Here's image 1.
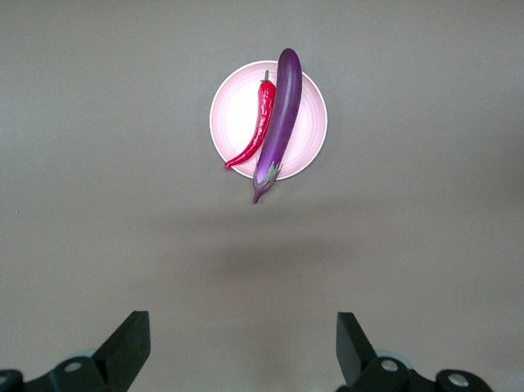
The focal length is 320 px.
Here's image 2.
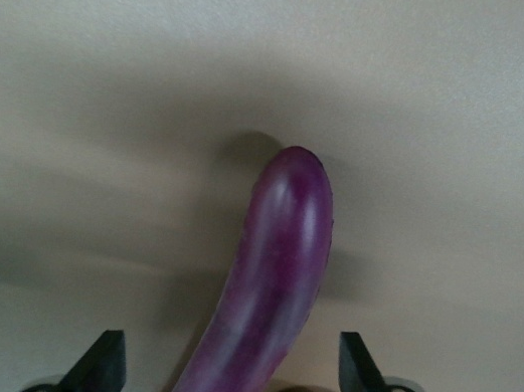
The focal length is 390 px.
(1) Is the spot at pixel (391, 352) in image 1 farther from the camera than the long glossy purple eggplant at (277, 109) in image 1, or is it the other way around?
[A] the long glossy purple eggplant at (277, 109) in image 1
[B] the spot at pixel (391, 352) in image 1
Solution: [B] the spot at pixel (391, 352) in image 1
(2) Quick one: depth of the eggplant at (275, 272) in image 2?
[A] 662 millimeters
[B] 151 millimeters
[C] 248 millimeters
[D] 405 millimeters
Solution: [B] 151 millimeters
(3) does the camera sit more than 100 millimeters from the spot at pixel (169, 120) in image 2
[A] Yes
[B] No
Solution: [A] Yes
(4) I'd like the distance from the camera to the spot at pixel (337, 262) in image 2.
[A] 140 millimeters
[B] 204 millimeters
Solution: [B] 204 millimeters
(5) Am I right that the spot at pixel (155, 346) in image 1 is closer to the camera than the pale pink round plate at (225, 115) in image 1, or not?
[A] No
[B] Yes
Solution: [A] No
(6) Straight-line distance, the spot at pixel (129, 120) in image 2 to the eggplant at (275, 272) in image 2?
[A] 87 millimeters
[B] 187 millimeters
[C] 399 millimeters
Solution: [A] 87 millimeters
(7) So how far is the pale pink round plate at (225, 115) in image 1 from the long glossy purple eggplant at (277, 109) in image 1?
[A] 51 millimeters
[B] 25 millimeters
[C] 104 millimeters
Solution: [C] 104 millimeters
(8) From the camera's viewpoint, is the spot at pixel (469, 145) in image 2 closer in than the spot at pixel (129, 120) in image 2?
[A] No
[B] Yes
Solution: [A] No
